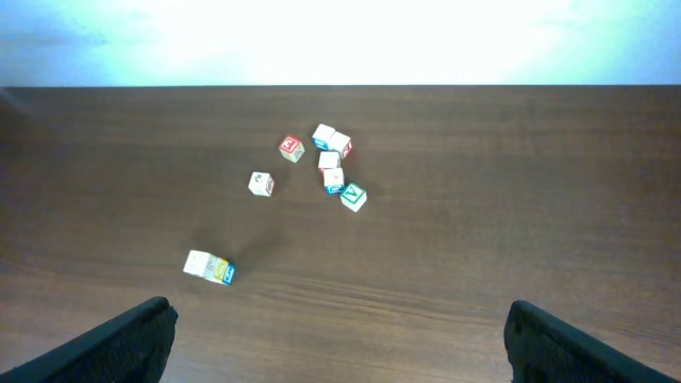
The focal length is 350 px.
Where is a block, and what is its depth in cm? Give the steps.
Position in the image: (206, 266)
Edges: (206, 279), (214, 255)
Size in pixels = √((214 - 206)² + (279 - 255)²) = 25 px
Real size ≈ 3.4 cm
Depth = focal length · real size / size in pixels = 350 · 3.4 / 25 = 47.6 cm
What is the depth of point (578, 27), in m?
0.51
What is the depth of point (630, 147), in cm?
55.1
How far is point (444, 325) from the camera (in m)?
0.47
